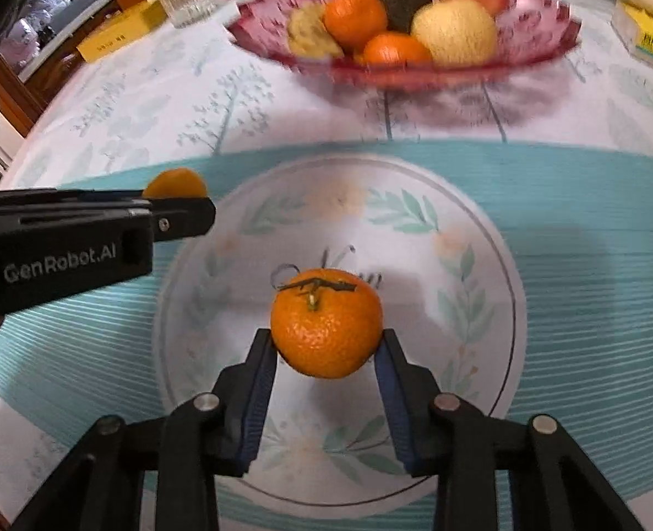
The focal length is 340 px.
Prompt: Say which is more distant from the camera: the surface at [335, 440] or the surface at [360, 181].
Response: surface at [360, 181]

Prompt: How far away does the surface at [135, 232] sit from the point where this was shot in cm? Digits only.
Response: 8.0

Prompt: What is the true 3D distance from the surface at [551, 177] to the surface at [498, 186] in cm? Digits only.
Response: 4.2

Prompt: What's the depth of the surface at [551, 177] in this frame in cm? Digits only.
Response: 17.5

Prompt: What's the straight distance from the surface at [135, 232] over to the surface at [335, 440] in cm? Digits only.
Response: 12.2

